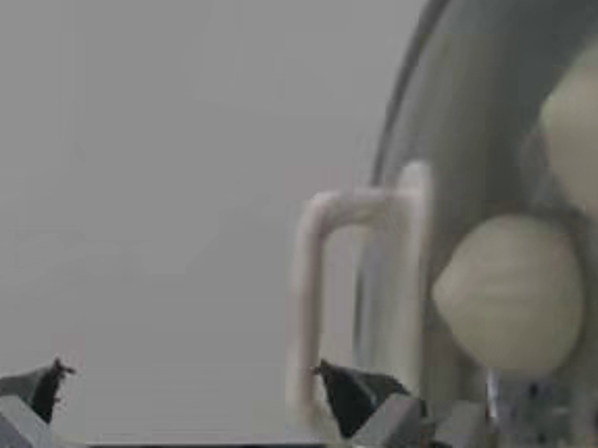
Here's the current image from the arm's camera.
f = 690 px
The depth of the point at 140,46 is 53.5 cm.
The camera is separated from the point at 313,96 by 56.4 cm.
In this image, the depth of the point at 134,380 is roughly 53.7 cm.
